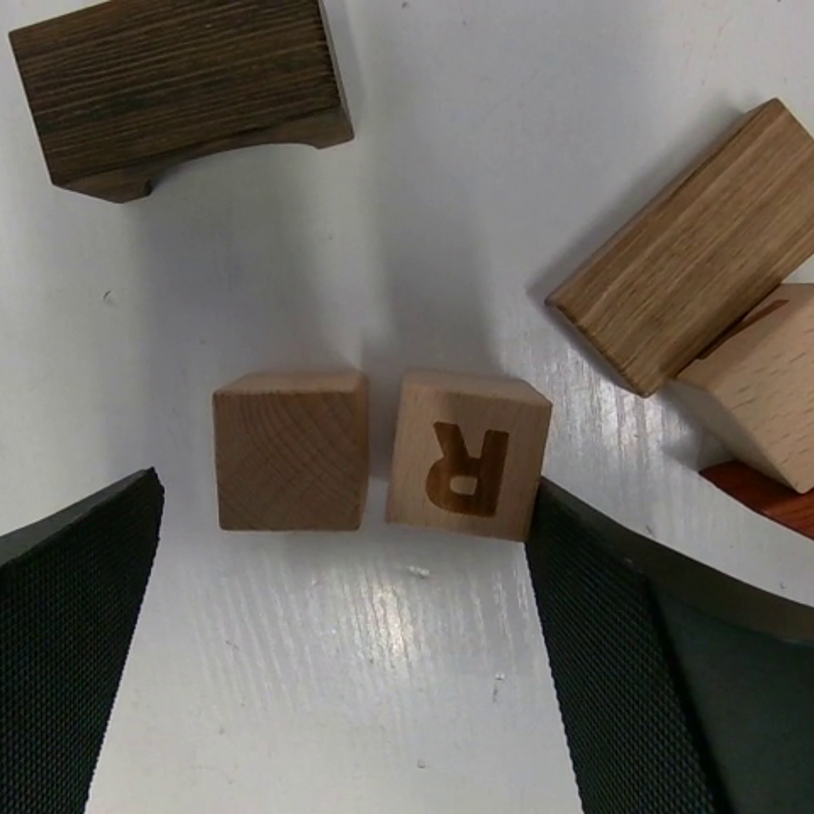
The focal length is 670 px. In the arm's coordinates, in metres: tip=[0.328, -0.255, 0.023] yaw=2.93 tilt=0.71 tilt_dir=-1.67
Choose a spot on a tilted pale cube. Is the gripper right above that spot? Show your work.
Tilted pale cube: pixel (792, 387)
Spot straight below the gripper: (339, 490)
Offset right in the picture ≈ 0.089 m
Offset up in the picture ≈ 0.026 m
Picture right, in the arm's axes = (cos(yaw), sin(yaw)) = (cos(2.93), sin(2.93)) = (-0.978, 0.210)
Picture up, in the arm's axes = (-sin(yaw), cos(yaw)) = (-0.210, -0.978)
Move = offset right · picture right + offset up · picture up = 0.089 · (-0.978, 0.210) + 0.026 · (-0.210, -0.978) = (-0.093, -0.007) m
Goal = tip + move = (0.328, -0.255) + (-0.093, -0.007) = (0.235, -0.262) m
Distance to move = √((-0.093)² + (-0.007)²) = 0.093 m
Lined up (within 0.02 m)? 0.093 ≥ 0.02, so no
